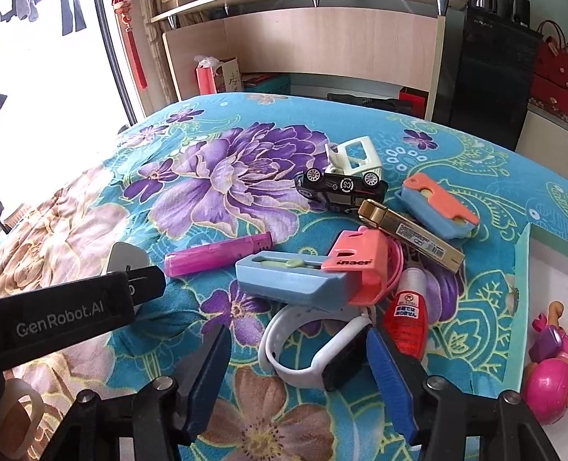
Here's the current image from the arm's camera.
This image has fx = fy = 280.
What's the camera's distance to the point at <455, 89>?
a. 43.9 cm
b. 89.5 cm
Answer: b.
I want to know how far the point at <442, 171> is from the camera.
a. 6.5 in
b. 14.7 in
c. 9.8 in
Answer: c.
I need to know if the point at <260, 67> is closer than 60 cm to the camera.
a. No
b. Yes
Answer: a.
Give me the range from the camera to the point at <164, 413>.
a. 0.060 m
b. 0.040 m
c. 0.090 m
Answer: a.
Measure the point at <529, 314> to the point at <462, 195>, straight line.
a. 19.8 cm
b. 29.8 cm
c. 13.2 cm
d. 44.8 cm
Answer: c.
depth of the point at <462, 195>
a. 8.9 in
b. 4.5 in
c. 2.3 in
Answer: a.
